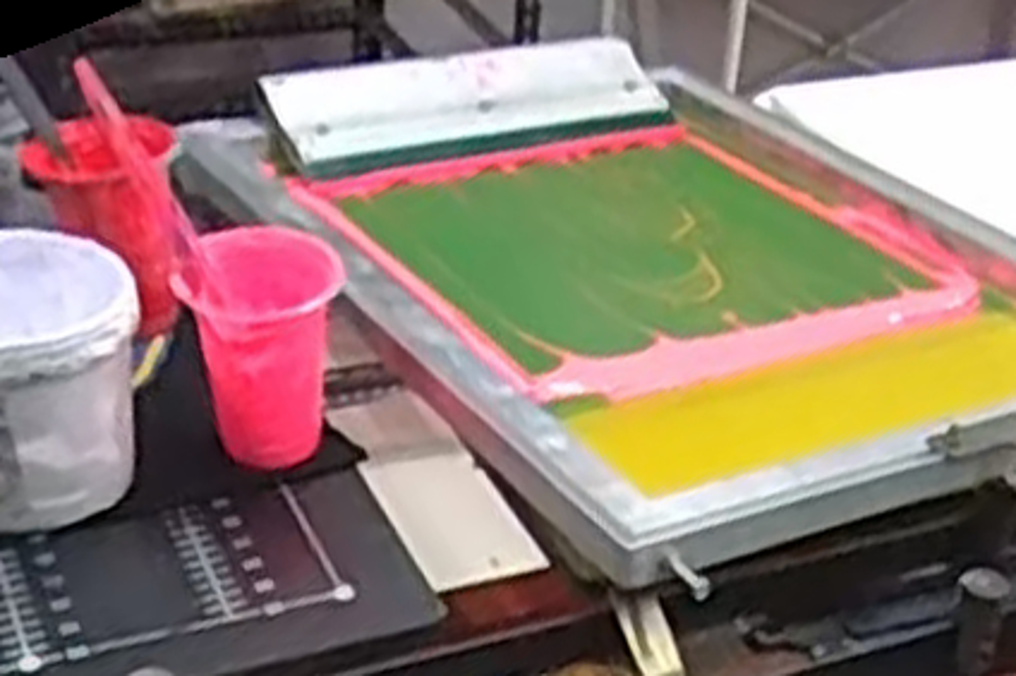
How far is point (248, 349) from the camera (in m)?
0.903
